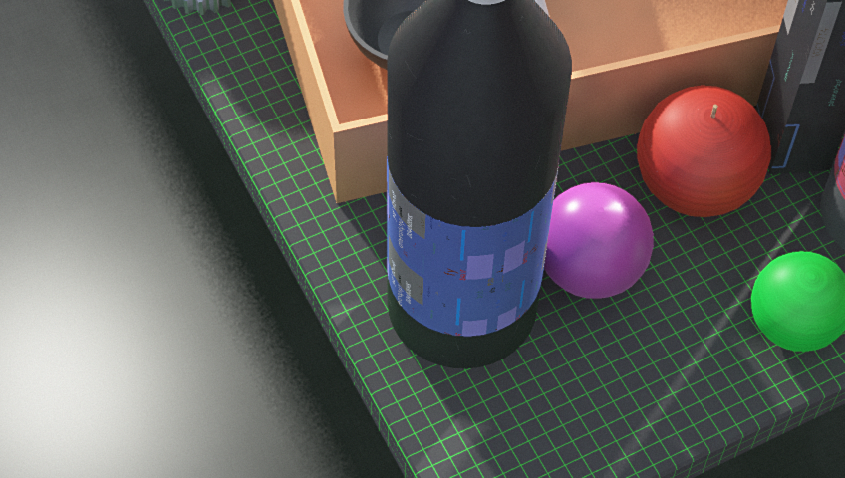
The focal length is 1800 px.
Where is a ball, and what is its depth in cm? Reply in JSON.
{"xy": [597, 241], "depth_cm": 100.3}
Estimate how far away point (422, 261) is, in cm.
94.1
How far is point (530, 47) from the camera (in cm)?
81.7
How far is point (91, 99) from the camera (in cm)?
212.2
